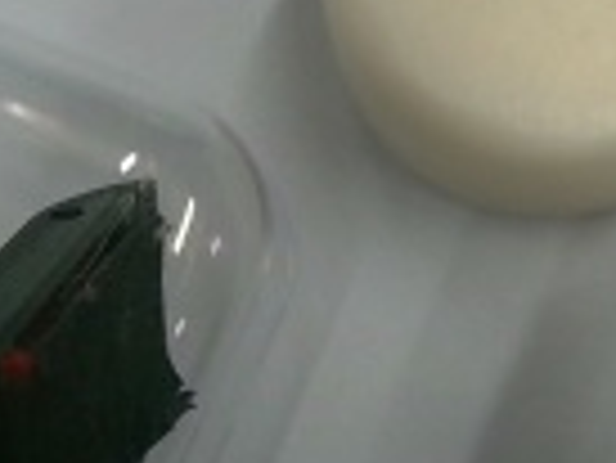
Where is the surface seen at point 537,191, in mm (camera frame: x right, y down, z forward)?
(31, -6, 131)

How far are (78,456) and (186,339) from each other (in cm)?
8.0

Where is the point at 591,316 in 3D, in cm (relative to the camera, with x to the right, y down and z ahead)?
(4.5, 1.4, 15.1)

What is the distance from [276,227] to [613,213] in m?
0.06

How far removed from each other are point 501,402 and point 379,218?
35 mm

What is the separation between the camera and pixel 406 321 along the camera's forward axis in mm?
155

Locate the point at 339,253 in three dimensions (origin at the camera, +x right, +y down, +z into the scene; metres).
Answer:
(0.006, 0.004, 0.159)

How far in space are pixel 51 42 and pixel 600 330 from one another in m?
0.10

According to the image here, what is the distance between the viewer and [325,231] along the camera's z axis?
0.526ft

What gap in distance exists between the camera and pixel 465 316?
15.4cm

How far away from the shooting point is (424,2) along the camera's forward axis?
12.5 centimetres

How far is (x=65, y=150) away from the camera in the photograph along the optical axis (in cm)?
17.0

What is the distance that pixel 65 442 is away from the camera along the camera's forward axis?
79 millimetres

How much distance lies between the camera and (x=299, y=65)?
0.17m

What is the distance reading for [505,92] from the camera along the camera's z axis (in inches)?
4.78

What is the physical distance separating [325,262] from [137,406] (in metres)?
0.07

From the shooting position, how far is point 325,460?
15.3 cm
